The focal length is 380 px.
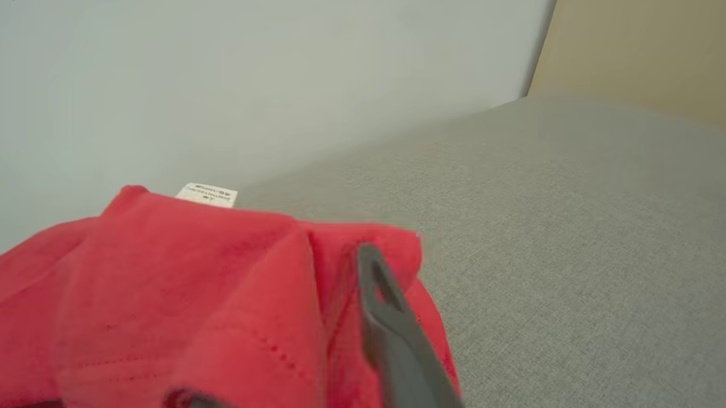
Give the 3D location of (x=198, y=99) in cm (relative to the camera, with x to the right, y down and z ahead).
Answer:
(-20.2, -12.8, 46.1)

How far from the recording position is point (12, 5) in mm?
305

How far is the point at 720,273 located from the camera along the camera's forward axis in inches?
10.52

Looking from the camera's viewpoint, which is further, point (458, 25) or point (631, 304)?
point (458, 25)

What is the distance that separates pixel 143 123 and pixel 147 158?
1.74 inches

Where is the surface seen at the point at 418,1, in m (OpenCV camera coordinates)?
(0.085, -0.310, 0.595)

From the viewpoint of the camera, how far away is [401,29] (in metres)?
0.60

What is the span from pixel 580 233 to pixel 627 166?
0.523 ft

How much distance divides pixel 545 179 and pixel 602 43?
46.7 centimetres

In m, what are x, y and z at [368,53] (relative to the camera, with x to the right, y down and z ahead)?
(0.009, -0.229, 0.591)

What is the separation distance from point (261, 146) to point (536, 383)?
44.9cm

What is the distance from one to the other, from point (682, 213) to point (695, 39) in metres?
0.44

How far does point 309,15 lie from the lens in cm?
50.1

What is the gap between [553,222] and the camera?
0.30 meters

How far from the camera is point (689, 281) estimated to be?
0.835ft

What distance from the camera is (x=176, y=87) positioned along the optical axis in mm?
439

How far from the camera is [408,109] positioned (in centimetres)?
68.0

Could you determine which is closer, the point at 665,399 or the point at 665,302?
the point at 665,399

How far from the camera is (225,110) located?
1.603ft

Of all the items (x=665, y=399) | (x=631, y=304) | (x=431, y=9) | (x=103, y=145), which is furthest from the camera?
(x=431, y=9)

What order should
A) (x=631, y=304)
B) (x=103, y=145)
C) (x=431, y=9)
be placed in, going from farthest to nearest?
1. (x=431, y=9)
2. (x=103, y=145)
3. (x=631, y=304)

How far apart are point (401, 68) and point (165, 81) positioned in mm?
370

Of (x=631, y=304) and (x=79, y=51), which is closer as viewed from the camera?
(x=631, y=304)
